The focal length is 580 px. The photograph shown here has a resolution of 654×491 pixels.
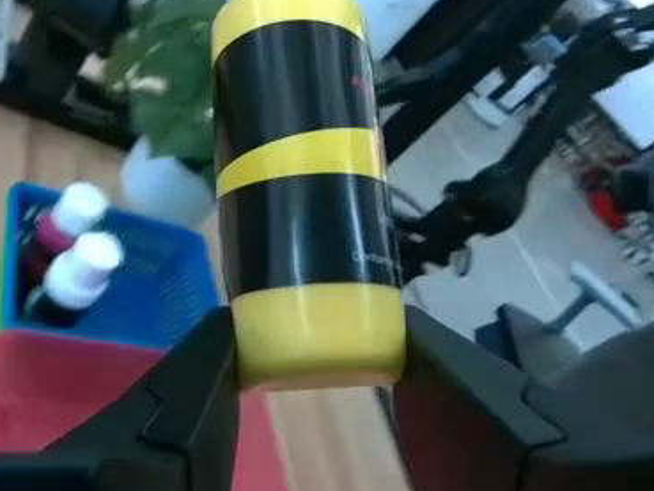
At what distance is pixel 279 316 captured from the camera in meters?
0.09

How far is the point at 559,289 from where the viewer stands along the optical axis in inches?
169.28

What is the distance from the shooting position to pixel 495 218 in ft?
2.86

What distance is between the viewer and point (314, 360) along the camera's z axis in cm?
8.9

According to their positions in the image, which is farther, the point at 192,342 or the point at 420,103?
the point at 420,103

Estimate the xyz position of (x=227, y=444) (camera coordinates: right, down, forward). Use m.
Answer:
(-0.015, 0.029, 0.083)

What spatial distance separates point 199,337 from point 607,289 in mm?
1765

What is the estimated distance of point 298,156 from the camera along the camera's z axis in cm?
9.7

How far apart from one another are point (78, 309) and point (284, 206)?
275 millimetres

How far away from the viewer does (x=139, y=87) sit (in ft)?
1.27

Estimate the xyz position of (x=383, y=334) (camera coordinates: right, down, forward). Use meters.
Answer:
(0.009, 0.014, 0.092)

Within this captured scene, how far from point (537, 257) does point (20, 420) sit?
4405 millimetres

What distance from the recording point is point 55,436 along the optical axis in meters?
0.34

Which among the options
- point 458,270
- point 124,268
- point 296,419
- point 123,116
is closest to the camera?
point 124,268

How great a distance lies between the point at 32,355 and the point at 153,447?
30.5 centimetres

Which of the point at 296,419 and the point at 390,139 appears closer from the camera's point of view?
the point at 296,419

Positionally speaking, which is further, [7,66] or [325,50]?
[7,66]

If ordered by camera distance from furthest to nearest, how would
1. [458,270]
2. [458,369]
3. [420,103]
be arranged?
[458,270] → [420,103] → [458,369]

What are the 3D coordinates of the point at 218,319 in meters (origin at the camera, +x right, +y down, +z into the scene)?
(-0.018, 0.013, 0.097)

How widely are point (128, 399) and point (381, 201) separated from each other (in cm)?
5.5

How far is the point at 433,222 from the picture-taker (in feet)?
2.89

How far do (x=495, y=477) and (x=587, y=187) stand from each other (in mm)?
6288

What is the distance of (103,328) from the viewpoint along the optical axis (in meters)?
0.41
